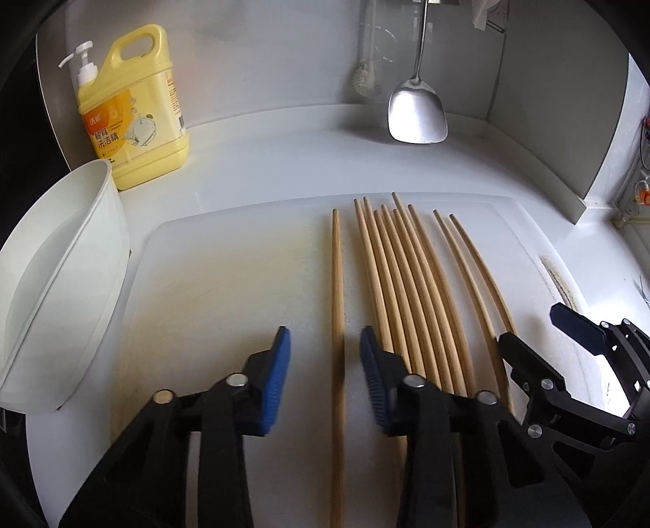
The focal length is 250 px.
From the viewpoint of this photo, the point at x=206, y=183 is 24.8 cm away.
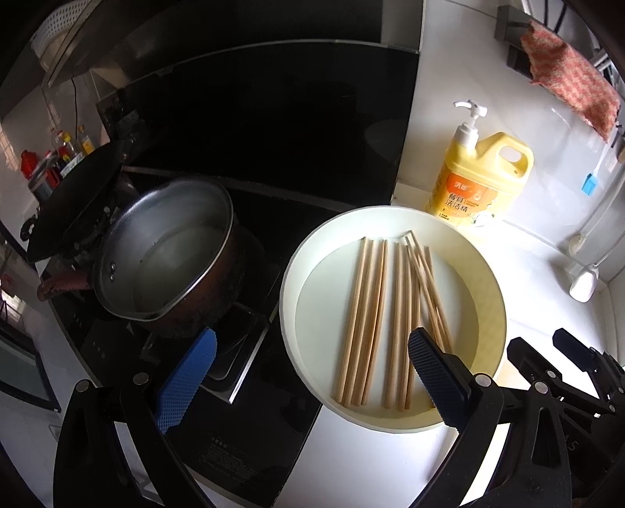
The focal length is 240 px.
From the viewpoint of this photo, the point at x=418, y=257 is 33.8 cm away.
